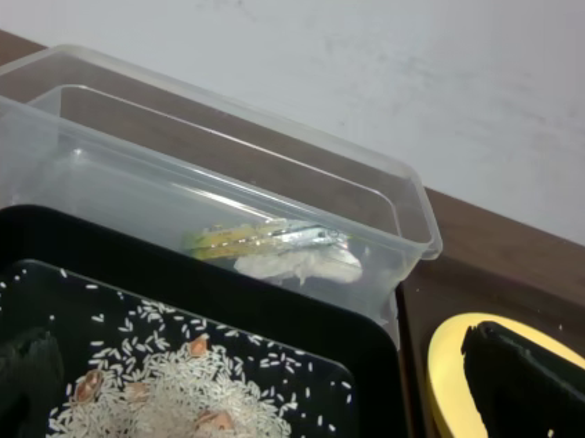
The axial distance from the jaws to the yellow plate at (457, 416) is 13 centimetres.
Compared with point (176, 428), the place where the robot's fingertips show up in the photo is higher.
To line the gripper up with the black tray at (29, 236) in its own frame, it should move 15 centimetres left and 8 centimetres down.
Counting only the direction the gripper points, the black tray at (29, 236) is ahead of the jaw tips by 18 centimetres.
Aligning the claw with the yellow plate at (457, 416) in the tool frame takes 13 centimetres right and 20 centimetres down.
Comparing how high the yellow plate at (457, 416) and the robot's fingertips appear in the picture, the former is lower.
